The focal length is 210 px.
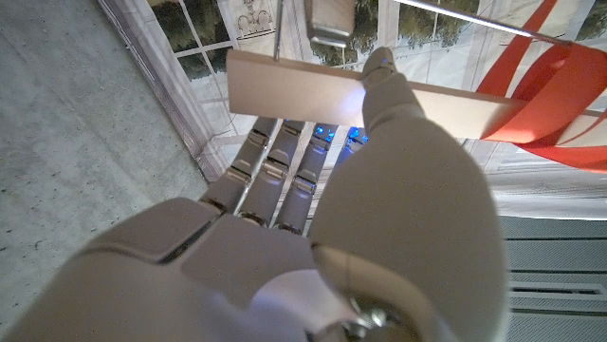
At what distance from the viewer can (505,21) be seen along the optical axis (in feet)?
1.38

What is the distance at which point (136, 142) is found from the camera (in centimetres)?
61.9

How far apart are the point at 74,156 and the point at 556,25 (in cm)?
104.0

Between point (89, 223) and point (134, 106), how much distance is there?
314 mm

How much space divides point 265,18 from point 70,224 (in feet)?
1.97

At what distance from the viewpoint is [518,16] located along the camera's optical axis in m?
0.41

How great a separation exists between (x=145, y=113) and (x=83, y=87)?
0.15m

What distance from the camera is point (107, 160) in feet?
1.78

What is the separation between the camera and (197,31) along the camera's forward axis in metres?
0.51

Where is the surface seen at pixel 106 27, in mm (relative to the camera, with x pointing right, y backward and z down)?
(-523, -549, -364)

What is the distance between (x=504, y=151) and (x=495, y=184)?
118mm

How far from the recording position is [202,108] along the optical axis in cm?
65.0

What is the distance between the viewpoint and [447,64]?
48.0 centimetres

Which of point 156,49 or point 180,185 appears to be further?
point 180,185

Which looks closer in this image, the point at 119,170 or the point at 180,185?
the point at 119,170

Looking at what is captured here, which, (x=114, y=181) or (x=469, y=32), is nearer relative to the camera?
(x=469, y=32)

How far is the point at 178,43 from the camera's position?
1.751 ft

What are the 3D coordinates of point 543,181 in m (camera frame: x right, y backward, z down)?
(0.711, -0.634, 0.010)

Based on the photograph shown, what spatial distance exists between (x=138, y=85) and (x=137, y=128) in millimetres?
120

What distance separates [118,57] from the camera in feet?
1.90

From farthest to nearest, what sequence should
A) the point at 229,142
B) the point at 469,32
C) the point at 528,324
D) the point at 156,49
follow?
the point at 528,324 > the point at 229,142 > the point at 156,49 > the point at 469,32

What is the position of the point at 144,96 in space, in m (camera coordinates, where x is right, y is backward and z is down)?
(-0.502, -0.650, -0.233)

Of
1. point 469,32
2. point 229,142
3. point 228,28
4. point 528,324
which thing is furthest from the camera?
point 528,324
